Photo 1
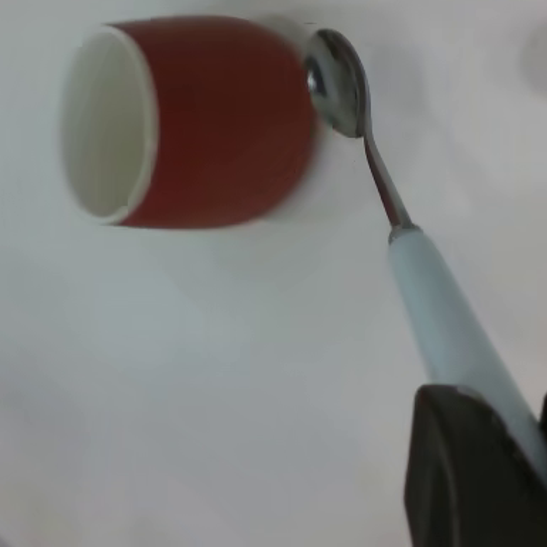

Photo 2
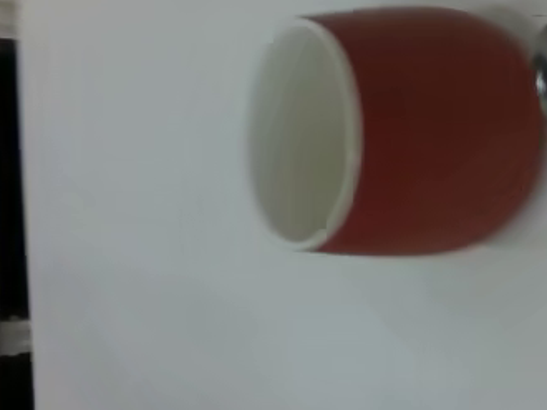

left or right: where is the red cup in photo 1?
left
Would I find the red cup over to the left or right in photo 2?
right
